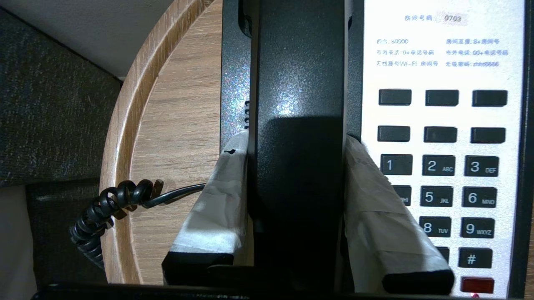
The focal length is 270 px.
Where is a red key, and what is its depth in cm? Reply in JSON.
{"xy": [476, 285], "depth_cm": 14.7}
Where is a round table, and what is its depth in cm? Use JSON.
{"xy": [125, 137], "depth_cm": 18.3}
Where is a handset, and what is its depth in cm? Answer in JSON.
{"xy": [298, 124], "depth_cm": 9.1}
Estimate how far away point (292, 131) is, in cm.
9.1
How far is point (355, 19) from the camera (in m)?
0.15
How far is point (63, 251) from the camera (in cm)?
50.5
